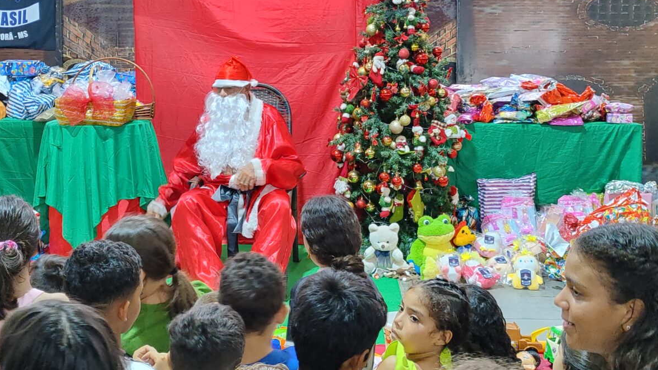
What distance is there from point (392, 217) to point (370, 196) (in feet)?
0.70

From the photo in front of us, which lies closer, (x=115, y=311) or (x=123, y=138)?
(x=115, y=311)

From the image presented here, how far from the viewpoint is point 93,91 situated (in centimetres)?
494

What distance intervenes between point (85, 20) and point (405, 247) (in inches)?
173

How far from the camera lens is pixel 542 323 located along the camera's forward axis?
171 inches

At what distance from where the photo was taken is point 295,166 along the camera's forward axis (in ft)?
16.3

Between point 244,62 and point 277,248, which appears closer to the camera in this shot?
point 277,248

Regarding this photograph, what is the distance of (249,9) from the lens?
581 centimetres

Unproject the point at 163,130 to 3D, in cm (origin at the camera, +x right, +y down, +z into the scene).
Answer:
(-130, -43, 595)

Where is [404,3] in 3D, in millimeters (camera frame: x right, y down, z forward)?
(525, -1275, 5363)

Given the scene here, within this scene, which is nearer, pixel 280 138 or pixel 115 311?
pixel 115 311

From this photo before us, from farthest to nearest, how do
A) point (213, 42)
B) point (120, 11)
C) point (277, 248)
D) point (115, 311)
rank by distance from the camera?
point (120, 11) → point (213, 42) → point (277, 248) → point (115, 311)

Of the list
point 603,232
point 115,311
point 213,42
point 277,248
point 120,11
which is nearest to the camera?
point 603,232

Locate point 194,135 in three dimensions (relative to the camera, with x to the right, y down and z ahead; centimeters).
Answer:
(-91, -34, 514)

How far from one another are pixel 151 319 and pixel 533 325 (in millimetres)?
2504

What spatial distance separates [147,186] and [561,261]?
2.79m

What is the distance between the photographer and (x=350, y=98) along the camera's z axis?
18.1ft

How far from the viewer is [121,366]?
1.37 metres

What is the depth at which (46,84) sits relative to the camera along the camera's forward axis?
582 centimetres

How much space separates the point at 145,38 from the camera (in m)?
5.82

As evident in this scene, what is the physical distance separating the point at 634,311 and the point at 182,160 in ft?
12.9

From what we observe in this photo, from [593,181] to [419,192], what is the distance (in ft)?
4.99

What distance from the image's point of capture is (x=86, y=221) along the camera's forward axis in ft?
16.4
